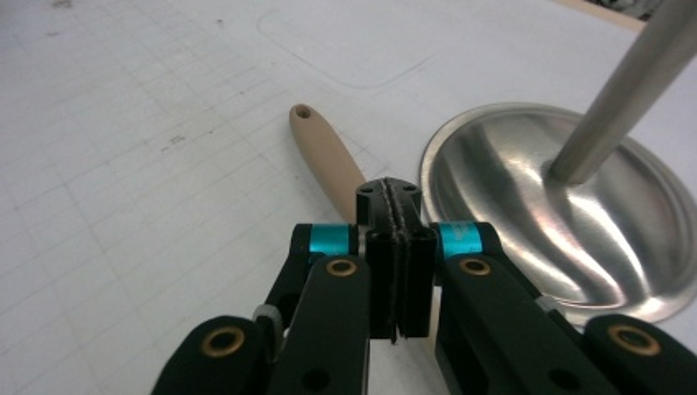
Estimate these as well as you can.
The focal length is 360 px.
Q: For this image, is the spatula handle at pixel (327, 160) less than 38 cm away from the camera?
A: yes
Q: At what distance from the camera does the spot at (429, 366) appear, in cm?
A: 14.5
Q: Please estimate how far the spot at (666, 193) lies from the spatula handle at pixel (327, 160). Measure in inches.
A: 7.2
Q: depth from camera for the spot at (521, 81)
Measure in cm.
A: 25.6
